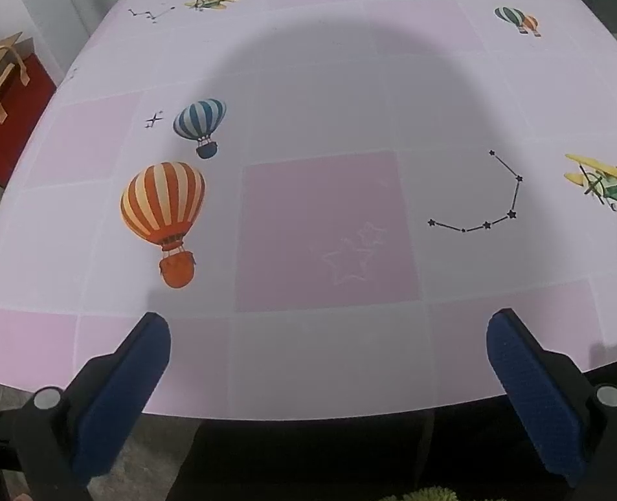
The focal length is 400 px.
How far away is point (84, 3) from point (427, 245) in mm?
1384

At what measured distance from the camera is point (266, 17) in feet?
1.103

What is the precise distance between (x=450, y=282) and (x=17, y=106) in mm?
1223

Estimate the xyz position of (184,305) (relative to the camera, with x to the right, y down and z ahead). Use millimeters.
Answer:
(-69, 32, 212)

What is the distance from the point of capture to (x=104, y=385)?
0.249 feet

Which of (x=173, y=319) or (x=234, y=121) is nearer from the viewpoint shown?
(x=173, y=319)

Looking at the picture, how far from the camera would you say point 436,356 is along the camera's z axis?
7.10 inches

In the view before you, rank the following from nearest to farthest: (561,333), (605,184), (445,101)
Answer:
(561,333), (605,184), (445,101)

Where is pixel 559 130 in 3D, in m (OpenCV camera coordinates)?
(0.176, -0.080, 0.228)

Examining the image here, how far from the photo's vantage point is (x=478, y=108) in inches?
9.71

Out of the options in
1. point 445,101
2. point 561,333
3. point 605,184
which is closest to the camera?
point 561,333

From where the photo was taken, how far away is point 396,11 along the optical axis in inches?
12.43

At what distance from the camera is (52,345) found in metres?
0.210

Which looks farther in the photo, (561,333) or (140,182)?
(140,182)

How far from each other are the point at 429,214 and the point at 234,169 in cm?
12.6

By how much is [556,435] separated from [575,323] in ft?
0.455

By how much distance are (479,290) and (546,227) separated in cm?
5.9

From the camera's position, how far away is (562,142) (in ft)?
0.732

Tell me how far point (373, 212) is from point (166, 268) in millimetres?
125

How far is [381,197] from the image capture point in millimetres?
225

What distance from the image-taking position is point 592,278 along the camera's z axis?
0.180 metres

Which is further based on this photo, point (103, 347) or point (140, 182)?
point (140, 182)

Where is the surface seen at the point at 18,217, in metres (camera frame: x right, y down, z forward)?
(-0.240, -0.020, 0.263)
